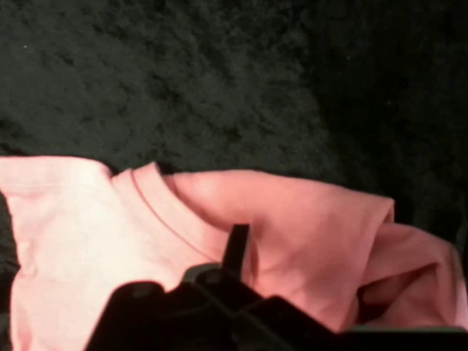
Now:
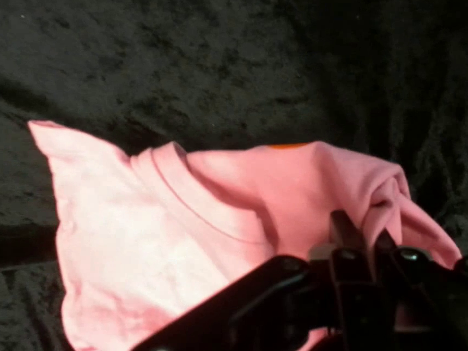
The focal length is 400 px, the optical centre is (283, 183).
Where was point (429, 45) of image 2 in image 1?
[467, 143]
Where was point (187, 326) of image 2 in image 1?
on the gripper
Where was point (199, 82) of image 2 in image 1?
[205, 142]
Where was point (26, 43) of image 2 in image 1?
[24, 73]
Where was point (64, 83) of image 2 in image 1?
[57, 121]
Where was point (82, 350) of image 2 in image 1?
out of view
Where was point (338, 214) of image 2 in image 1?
moved
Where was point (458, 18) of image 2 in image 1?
out of view
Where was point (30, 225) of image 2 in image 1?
out of view
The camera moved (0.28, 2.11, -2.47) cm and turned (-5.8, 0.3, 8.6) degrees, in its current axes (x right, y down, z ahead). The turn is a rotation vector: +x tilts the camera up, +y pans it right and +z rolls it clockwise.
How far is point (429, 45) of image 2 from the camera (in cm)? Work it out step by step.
Same point in image 1: (467, 143)
Lens distortion: small
Corrected for the turn = (467, 143) rotated by (5.8, -0.3, -8.6) degrees = (457, 74)
Disparity in y = 74 - 45 = 29 px
Pixels from centre = 74 - 183 = -109 px
Depth = (focal length × move down - pixels from centre × move ahead) / disparity = (400 × 2.11 - (-109) × (-2.47)) / 29 = (844 - 269.23) / 29 = 574.77 / 29 = 19.8 cm
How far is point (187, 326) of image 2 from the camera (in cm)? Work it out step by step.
Same point in image 1: it moves with the camera, so can't triangulate
Depth ≈ 9.4 cm
